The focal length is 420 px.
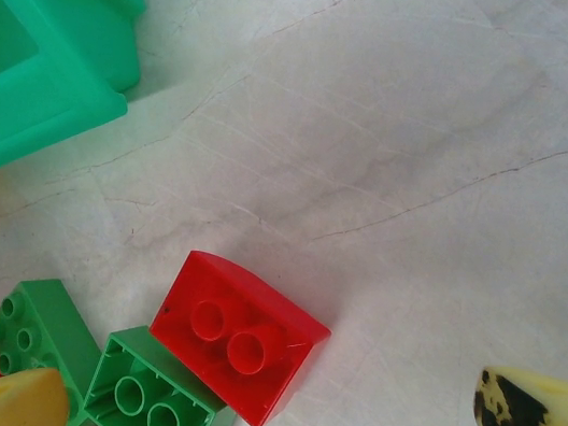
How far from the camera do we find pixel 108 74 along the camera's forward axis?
0.153 meters

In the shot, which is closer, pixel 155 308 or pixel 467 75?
pixel 467 75

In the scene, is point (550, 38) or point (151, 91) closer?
point (550, 38)

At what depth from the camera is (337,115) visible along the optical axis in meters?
0.142

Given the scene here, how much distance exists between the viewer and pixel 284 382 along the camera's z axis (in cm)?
11.9

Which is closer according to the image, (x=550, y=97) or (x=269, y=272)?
(x=550, y=97)

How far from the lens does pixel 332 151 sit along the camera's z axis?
0.465 ft

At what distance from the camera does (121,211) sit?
17.5 cm

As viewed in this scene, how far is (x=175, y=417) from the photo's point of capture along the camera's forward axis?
13.7 cm

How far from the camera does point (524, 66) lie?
0.402 ft

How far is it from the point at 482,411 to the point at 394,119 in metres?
0.085

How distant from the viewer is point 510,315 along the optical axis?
4.63 inches

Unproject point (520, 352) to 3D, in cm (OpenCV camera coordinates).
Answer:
(6.4, 3.8, 11.6)

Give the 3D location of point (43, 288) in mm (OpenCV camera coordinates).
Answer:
(-103, 32, 174)

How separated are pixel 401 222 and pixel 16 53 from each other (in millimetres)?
203

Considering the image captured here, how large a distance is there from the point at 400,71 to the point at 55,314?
0.160 m

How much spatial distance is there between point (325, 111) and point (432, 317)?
0.074 m
